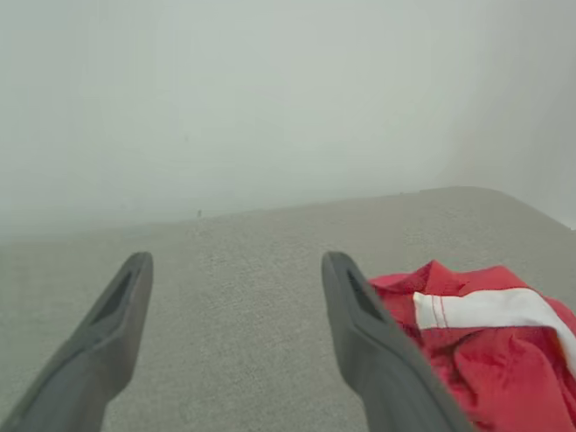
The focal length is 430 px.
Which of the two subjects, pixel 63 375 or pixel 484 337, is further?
pixel 484 337

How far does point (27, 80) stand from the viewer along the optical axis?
1.267 ft

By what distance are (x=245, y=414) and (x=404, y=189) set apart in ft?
2.013

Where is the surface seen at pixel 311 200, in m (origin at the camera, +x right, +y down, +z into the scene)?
(0.034, -0.024, 0.680)

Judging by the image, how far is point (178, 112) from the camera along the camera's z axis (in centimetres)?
48.8

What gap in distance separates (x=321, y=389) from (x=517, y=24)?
0.677 meters

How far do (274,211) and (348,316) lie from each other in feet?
1.248

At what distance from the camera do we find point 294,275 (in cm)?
35.3

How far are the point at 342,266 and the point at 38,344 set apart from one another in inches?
8.77

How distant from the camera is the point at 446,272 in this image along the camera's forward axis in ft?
0.951

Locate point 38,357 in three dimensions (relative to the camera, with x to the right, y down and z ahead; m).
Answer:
(-0.146, 0.083, 0.231)

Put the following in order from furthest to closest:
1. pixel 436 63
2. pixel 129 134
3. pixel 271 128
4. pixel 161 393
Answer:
pixel 436 63
pixel 271 128
pixel 129 134
pixel 161 393

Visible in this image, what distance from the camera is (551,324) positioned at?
0.236 meters

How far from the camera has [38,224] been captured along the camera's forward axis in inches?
18.37

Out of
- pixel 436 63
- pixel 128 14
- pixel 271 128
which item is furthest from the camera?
pixel 436 63

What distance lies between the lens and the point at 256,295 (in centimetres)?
32.0

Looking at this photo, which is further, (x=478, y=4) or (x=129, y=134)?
(x=478, y=4)

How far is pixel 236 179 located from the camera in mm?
583

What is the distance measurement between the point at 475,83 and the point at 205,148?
1.519 ft

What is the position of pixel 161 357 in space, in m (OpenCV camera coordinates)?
(-0.078, 0.086, 0.252)

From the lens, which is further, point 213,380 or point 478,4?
point 478,4

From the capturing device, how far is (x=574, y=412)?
9.48 inches

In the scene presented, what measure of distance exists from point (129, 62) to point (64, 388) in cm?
43.1
